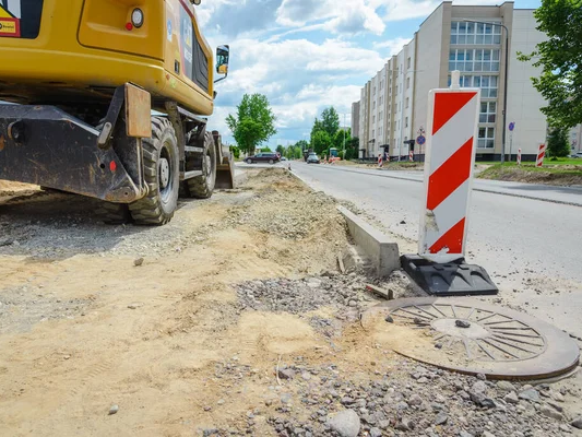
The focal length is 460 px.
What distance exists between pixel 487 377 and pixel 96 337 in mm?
2282

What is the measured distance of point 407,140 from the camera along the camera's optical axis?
55591 mm

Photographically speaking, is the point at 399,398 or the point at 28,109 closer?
the point at 399,398

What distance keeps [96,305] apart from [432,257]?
2.85 metres

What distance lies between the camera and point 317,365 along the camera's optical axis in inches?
99.1

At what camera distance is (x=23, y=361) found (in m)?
2.48

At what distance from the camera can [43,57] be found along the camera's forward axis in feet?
15.6

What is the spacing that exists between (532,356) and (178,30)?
580 cm

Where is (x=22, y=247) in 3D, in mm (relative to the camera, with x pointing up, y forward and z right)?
(-303, 4702, -2811)

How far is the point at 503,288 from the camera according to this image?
4088 mm

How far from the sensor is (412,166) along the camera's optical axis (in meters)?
38.8

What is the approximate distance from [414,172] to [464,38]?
25.9 m

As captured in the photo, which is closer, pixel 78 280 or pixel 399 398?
pixel 399 398

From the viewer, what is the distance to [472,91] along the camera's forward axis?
395 centimetres

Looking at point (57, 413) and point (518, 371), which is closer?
point (57, 413)

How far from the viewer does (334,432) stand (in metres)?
1.92

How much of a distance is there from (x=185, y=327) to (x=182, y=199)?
22.5 feet

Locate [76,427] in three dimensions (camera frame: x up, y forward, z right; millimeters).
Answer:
(-895, 1930, -917)

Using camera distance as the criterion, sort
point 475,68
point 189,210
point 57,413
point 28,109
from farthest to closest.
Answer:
point 475,68
point 189,210
point 28,109
point 57,413

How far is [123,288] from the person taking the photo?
3.73 metres

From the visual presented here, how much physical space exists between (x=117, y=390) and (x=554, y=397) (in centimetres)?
216

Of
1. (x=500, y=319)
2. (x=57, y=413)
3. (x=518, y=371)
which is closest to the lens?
(x=57, y=413)

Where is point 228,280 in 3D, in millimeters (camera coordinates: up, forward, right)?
(-548, 4031, -553)
